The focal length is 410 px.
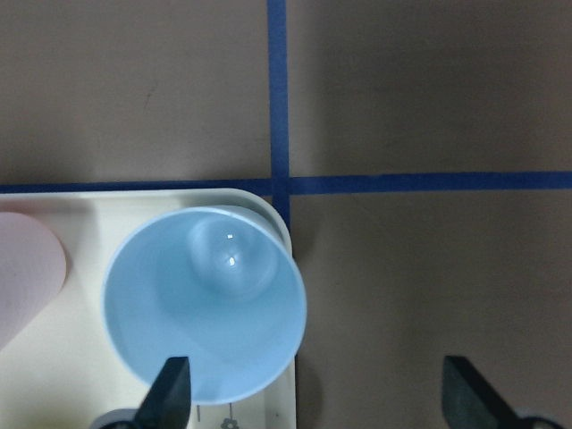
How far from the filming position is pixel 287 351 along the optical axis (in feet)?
0.54

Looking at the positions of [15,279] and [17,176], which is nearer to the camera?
[15,279]

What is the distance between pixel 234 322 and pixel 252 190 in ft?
0.24

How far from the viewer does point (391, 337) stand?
0.25m

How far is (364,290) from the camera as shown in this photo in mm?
242

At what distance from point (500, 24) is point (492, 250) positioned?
0.12 m

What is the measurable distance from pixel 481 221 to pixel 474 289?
0.132ft

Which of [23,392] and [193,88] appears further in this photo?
[23,392]

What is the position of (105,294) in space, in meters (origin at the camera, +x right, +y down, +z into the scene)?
(-0.070, 0.030, 0.159)

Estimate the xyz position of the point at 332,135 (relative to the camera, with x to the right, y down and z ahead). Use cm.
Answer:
(2.4, -4.4, 22.8)

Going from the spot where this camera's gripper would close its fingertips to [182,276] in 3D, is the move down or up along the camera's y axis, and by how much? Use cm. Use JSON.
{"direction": "up", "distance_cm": 2.5}

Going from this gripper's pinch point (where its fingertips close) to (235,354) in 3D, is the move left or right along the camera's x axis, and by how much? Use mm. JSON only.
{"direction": "left", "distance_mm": 37}

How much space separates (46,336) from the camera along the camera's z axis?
24.4 cm

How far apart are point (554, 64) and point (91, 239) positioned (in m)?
0.27

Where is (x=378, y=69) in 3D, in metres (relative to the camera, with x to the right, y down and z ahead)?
(0.048, -0.079, 0.222)

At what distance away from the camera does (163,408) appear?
4.47 inches

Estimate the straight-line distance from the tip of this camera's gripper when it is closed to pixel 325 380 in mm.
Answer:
101

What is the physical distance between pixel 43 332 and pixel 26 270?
7.3 centimetres

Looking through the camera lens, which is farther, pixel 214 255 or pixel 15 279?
pixel 214 255

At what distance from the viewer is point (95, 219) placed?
23.2 centimetres

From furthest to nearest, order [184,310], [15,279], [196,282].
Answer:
[196,282] > [184,310] > [15,279]

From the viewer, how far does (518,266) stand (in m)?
0.24

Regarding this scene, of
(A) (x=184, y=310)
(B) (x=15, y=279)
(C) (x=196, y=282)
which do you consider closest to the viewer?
(B) (x=15, y=279)

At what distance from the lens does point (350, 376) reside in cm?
25.1

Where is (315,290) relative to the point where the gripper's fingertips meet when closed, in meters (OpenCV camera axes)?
(0.003, -0.014, 0.082)

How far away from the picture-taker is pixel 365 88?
0.22 metres

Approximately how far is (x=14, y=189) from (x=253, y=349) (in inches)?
6.35
